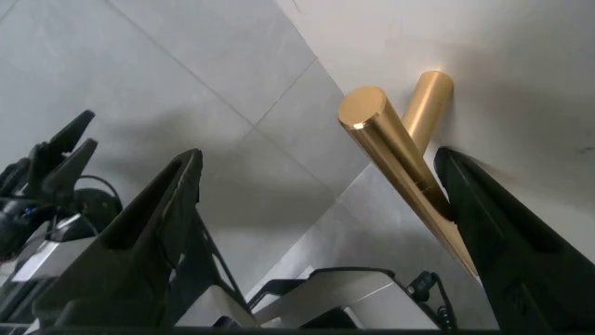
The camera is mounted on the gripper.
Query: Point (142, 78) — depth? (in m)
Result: 0.476m.
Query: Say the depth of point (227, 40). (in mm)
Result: 489mm.
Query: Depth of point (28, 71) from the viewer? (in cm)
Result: 41.9cm.
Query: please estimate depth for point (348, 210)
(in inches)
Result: 34.8in.
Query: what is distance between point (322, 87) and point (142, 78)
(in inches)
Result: 12.6in.
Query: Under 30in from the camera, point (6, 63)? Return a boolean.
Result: True
